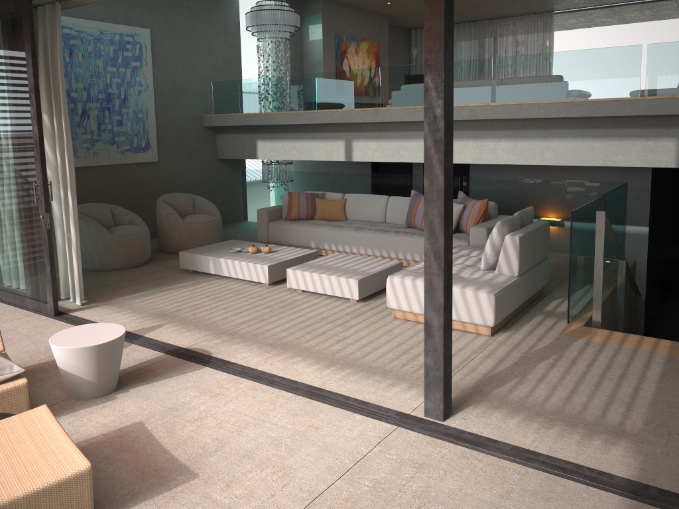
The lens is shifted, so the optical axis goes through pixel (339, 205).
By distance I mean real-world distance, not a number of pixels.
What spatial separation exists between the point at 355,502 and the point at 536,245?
3.45 metres

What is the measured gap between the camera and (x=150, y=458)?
3135 mm

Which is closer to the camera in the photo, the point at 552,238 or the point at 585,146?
the point at 585,146

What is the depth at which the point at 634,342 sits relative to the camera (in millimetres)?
4582

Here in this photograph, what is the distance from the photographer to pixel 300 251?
701cm

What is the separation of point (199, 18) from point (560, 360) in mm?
8138

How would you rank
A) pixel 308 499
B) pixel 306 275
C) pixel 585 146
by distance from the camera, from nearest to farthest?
1. pixel 308 499
2. pixel 306 275
3. pixel 585 146

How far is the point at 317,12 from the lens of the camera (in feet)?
39.1

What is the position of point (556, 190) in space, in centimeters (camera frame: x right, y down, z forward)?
(283, -19, 765)

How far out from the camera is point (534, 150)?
7.25 metres

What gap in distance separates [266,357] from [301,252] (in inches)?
103

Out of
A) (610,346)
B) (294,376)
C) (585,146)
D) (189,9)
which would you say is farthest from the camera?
(189,9)

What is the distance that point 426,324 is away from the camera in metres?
3.40

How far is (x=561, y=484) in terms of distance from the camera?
2833mm

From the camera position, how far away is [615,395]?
12.2 ft

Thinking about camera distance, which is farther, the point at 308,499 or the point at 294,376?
the point at 294,376

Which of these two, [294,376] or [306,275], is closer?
[294,376]

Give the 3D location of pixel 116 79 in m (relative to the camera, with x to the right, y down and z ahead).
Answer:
(-3.30, -1.87, 8.67)

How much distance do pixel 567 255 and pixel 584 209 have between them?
2.55 m

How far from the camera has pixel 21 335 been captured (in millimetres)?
5092

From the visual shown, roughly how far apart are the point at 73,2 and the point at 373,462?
4.97 metres

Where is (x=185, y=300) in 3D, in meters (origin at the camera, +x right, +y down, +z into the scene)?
(-1.56, 0.97, 5.95)

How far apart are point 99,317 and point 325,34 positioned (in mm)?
8190
